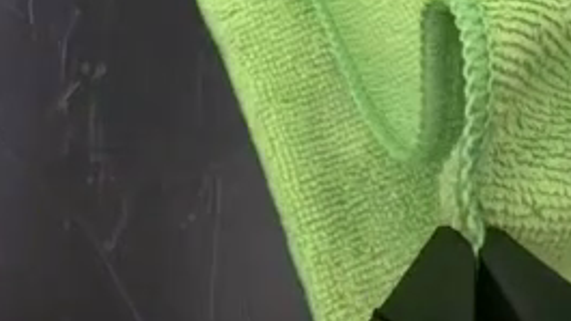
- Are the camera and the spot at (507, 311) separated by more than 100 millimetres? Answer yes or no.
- no
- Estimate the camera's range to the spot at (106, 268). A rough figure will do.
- The spot at (106, 268) appears at a camera distance of 201 millimetres.
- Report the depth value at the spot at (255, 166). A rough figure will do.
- The spot at (255, 166) sits 193 millimetres from the camera.
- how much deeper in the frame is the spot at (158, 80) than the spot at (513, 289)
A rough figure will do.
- In this image, the spot at (158, 80) is behind the spot at (513, 289) by roughly 127 millimetres.
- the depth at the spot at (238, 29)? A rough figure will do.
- Along the camera's viewing axis, the spot at (238, 29) is 191 millimetres out.
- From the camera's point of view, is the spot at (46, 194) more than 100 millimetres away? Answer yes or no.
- yes
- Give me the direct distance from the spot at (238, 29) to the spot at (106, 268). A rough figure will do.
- Between the spot at (238, 29) and the spot at (106, 268), the distance is 74 millimetres.
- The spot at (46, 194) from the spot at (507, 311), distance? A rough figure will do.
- The vector from the spot at (46, 194) to the spot at (507, 311) has a length of 162 millimetres.
